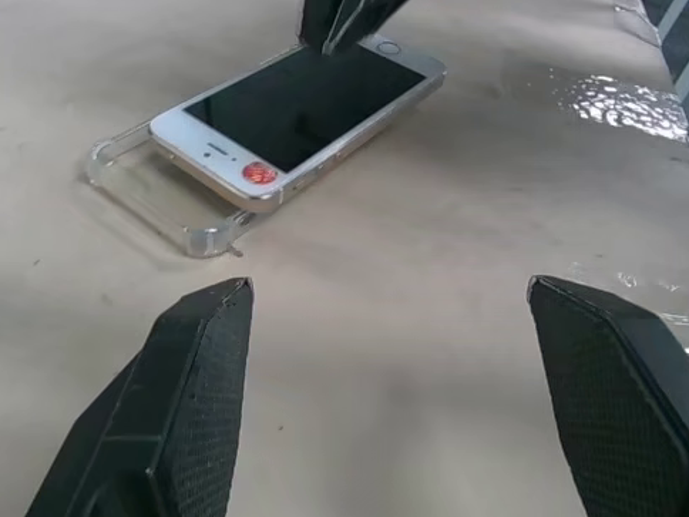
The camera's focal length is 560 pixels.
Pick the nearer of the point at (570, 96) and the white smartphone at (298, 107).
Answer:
white smartphone at (298, 107)
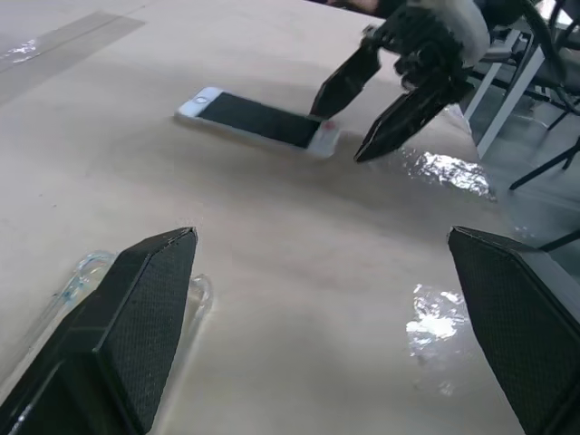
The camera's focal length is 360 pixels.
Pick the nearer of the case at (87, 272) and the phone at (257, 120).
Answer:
case
